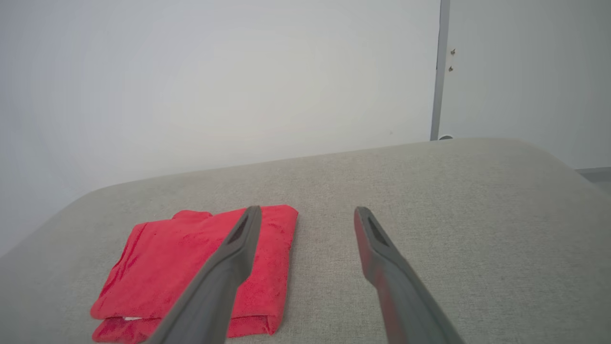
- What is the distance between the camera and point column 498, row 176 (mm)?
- Maybe 335 millimeters.
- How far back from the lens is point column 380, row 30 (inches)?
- Estimated at 20.4 inches.
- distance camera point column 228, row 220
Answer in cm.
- Roughly 31.3 centimeters.
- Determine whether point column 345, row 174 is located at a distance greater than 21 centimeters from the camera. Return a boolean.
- True
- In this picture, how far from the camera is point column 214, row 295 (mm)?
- It's roughly 69 millimeters from the lens.
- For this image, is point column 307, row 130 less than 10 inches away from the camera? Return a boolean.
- False
